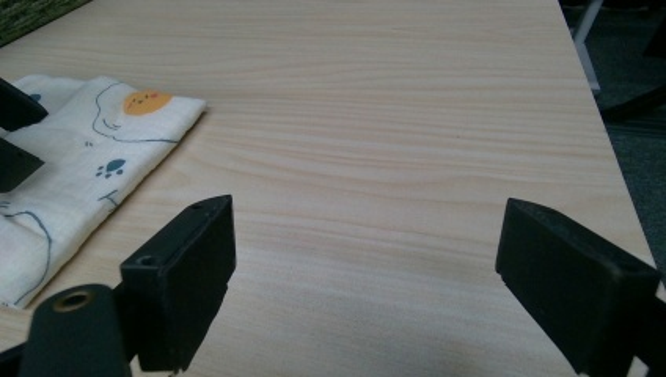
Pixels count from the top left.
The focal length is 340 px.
From the viewpoint of this photo, the cloth at 87,157 is 19 centimetres away.
The surface at 234,143 sits 20 centimetres from the camera.
In camera coordinates, the surface at 66,258 has a depth of 16 centimetres.
